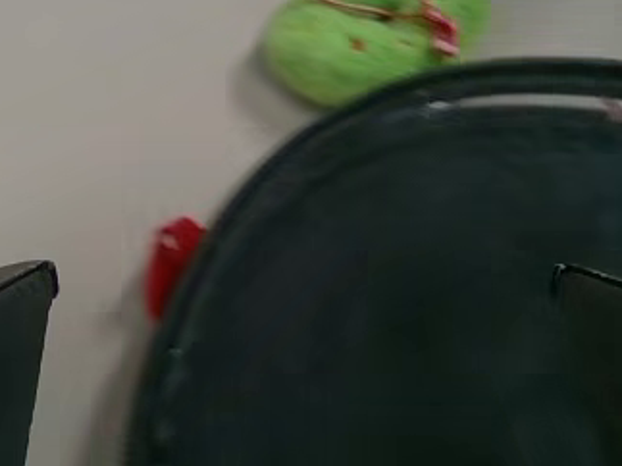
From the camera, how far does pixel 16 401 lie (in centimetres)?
8.3

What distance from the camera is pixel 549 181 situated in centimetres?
17.5

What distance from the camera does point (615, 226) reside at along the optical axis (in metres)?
0.169

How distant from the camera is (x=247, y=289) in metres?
0.154

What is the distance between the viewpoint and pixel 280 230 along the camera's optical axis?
0.536 feet

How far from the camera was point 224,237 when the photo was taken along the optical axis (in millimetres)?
157

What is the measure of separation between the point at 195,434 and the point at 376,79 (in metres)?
0.112

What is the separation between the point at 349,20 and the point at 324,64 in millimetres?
17

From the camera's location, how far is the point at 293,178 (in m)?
0.169

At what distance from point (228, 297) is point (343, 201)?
0.036m

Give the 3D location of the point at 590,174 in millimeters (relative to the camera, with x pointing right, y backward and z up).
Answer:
(62, -176, 13)

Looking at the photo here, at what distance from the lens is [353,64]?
20.9cm

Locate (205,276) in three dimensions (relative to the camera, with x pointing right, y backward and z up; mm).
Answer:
(-21, -151, -9)

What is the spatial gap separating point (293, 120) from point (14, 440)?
0.474 ft

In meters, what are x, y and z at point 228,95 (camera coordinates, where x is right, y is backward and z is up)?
(-0.024, -0.221, 0.040)

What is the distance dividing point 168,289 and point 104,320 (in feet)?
0.061

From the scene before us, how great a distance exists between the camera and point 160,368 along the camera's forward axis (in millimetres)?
139
